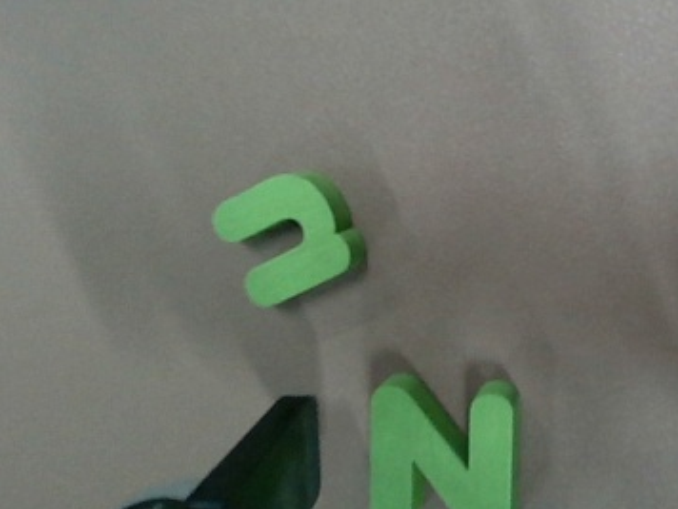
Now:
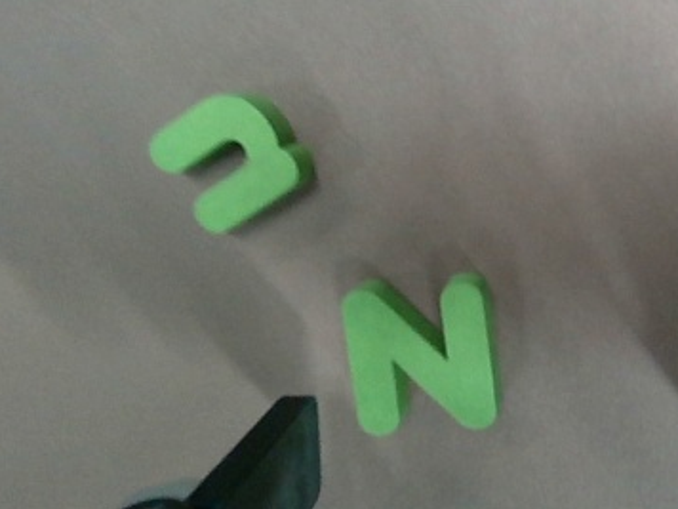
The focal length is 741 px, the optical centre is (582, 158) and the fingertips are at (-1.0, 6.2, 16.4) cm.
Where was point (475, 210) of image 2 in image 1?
[520, 316]
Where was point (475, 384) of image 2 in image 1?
[492, 499]
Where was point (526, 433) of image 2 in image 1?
out of view
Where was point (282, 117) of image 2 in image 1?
[343, 202]
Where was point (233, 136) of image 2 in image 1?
[292, 215]
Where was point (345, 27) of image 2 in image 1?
[417, 122]
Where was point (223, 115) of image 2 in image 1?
[286, 193]
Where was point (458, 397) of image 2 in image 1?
out of view
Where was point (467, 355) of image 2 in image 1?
[488, 468]
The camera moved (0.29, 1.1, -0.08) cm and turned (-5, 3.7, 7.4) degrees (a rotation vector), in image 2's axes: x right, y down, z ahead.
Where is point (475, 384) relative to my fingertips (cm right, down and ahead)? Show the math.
Same point in image 1: (492, 499)
Lens distortion: small
With the camera's turn undone = (492, 499) rotated by (5, -3.7, -7.4) degrees = (487, 437)
Shift in y = 437 − 384 = 53 px
Pixels from centre = 437 − 158 = 279 px
Depth = (focal length × move down − pixels from centre × move ahead) ÷ shift = (741 × 1.1 − 279 × (-0.08)) ÷ 53 = (815.1 − (-22.32)) ÷ 53 = 837.42 ÷ 53 = 15.8 cm
Right of the camera = (x − centre x) × depth ÷ focal length = (475 − 582) × 15.8 ÷ 741 = -2.3 cm
Down from the camera = (y − centre y) × depth ÷ focal length = (384 − 158) × 15.8 ÷ 741 = 4.8 cm
From the fingertips = (right, down, depth) − fingertips = (-2.3, 4.8, 15.8) − (-1.0, 6.2, 16.4) = (-1.3, -1.4, -0.6) cm
Between the fingers? maybe
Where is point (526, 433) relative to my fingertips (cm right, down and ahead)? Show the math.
Same point in image 1: out of view, so can't triangulate
Depth by eye ≈ 16.4 cm
Right of the camera = (x − centre x) × depth ÷ focal length = (526 − 582) × 16.4 ÷ 741 = -1.2 cm
Down from the camera = (y − centre y) × depth ÷ focal length = (433 − 158) × 16.4 ÷ 741 = 6.1 cm
From the fingertips = (right, down, depth) − fingertips = (-1.2, 6.1, 16.4) − (-1.0, 6.2, 16.4) = (-0.2, -0.1, 0.0) cm
Between the fingers? yes
